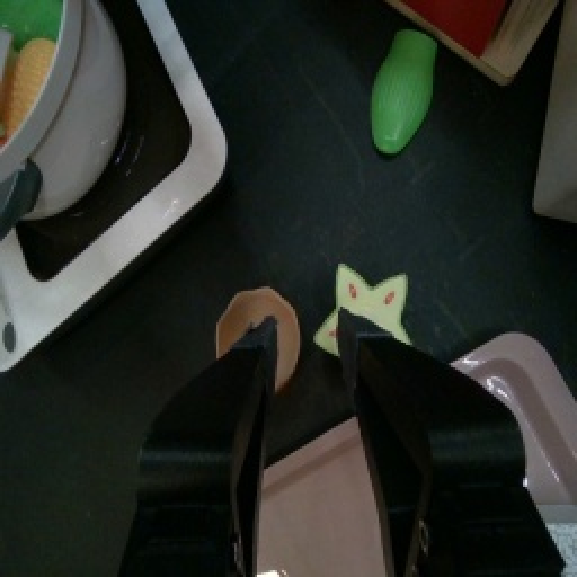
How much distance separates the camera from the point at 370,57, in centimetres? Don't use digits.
twenty-three centimetres
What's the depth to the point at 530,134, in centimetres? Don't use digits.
twenty-one centimetres
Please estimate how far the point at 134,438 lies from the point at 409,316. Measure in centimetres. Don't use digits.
eighteen centimetres
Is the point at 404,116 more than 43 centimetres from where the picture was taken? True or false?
false
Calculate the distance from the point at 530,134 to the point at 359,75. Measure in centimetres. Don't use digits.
eleven centimetres
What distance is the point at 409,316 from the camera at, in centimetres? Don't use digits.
twenty-one centimetres
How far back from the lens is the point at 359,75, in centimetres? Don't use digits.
twenty-three centimetres
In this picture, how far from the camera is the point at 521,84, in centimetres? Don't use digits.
twenty-two centimetres
